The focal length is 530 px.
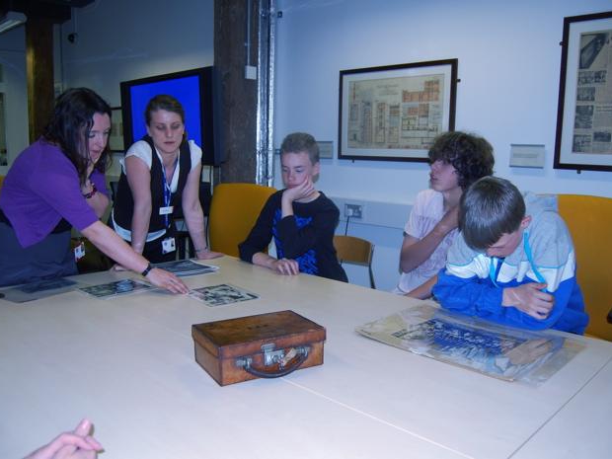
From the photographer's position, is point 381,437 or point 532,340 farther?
point 532,340

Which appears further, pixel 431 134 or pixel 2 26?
pixel 2 26

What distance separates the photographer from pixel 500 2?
279cm

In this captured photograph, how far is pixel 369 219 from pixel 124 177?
158 cm

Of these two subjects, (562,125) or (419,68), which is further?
(419,68)

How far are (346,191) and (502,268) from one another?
6.95 feet

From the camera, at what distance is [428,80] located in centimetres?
310

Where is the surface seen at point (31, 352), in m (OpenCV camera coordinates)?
(-0.66, 0.30, 1.27)

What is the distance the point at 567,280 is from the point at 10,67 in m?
8.21

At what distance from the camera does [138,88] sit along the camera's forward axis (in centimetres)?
435

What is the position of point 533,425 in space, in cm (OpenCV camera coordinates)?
(41, 36, 96)

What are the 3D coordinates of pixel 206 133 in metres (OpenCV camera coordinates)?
(-0.70, -0.67, 3.72)

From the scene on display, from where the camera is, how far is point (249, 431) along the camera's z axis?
940mm

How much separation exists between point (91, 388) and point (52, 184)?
2.89ft

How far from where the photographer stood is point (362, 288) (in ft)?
6.17

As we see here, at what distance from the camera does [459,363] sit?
121 centimetres

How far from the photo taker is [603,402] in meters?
1.05

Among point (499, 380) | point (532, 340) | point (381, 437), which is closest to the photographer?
point (381, 437)

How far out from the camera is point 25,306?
1632 millimetres

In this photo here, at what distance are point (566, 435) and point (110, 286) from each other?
1489 millimetres

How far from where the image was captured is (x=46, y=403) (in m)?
1.03

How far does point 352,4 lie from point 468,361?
2.83m

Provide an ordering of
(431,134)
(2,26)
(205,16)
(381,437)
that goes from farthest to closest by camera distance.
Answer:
1. (2,26)
2. (205,16)
3. (431,134)
4. (381,437)
